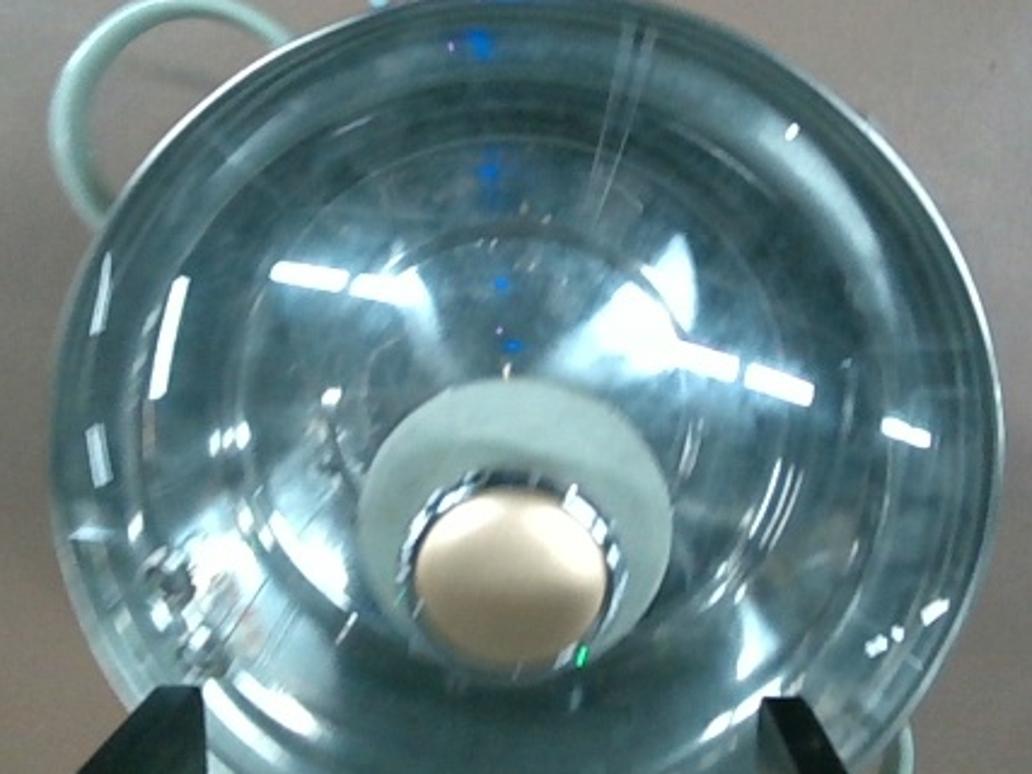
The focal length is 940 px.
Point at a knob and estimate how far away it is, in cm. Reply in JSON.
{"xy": [513, 569], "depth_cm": 18.0}
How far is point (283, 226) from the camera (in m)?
0.261
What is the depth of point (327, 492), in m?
0.302
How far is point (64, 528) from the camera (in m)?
0.237
